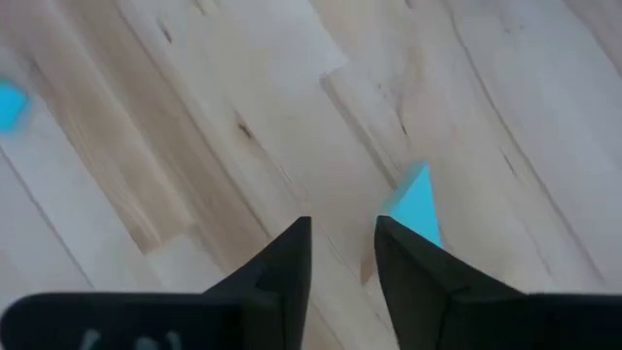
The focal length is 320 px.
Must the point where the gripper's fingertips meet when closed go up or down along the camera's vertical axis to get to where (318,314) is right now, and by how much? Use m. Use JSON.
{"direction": "down", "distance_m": 0.067}

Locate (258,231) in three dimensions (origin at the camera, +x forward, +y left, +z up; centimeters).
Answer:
(19.5, 3.6, -3.5)

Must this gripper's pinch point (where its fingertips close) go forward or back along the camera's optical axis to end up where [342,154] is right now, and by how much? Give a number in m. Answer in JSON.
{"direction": "forward", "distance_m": 0.078}

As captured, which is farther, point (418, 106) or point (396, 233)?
point (418, 106)

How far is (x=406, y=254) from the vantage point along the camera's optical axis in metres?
0.076

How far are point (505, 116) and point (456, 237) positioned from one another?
0.244 feet

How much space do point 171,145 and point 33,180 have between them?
0.102 meters

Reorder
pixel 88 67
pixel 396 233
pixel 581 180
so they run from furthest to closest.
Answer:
pixel 88 67, pixel 581 180, pixel 396 233

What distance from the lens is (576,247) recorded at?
0.578ft

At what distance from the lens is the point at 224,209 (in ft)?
0.644

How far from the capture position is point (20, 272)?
0.215 meters

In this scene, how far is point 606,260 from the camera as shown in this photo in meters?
0.175

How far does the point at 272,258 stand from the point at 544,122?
17.8 centimetres

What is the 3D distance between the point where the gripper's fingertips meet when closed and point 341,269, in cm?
9.1

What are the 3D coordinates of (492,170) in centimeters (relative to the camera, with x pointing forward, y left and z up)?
(17.9, -10.0, 0.3)

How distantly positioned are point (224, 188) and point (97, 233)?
0.094 meters

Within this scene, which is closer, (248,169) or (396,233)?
(396,233)

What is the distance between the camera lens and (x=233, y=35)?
18.9 centimetres

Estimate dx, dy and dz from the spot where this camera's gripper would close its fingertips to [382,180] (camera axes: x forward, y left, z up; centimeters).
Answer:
(7.6, -2.8, 1.6)

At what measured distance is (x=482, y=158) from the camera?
17.9 cm

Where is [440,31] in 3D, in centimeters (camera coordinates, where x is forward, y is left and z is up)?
(17.7, -7.0, 8.2)

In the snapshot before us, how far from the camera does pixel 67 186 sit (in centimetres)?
20.7

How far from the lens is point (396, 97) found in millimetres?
182

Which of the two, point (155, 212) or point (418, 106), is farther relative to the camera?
point (155, 212)

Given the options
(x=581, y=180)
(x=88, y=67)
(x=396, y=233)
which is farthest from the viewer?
(x=88, y=67)

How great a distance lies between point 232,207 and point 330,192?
0.062 metres

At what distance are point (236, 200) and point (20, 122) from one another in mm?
156
